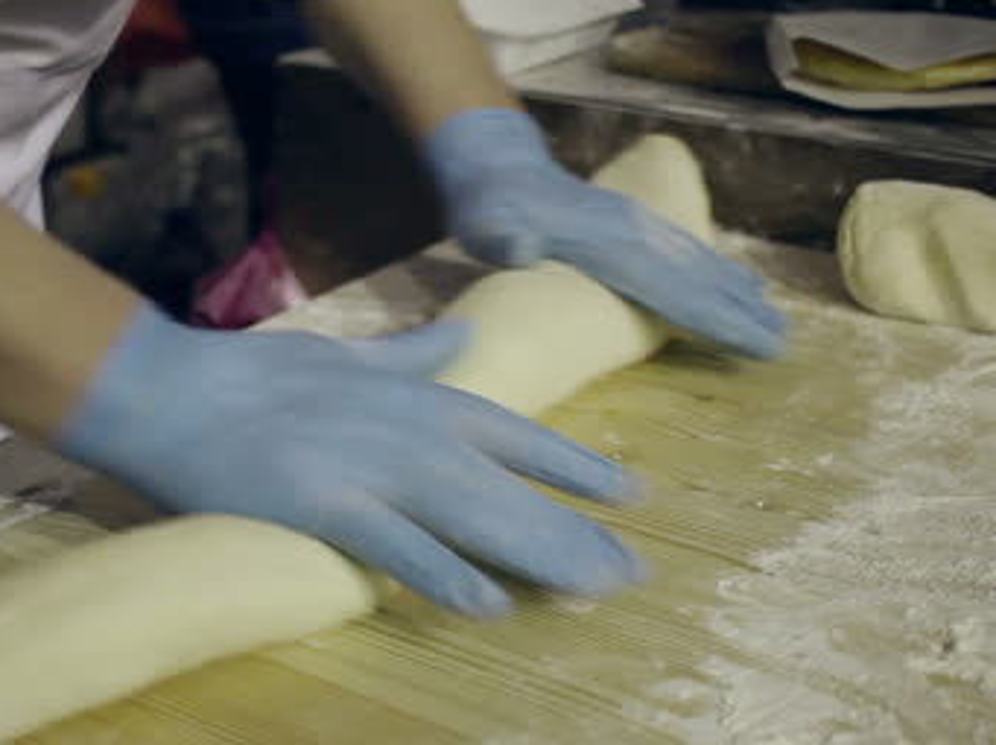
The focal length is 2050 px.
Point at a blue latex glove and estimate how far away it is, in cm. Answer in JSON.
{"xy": [351, 457], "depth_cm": 72.0}
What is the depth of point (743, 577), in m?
0.731
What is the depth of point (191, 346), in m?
0.735
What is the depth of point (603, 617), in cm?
71.5
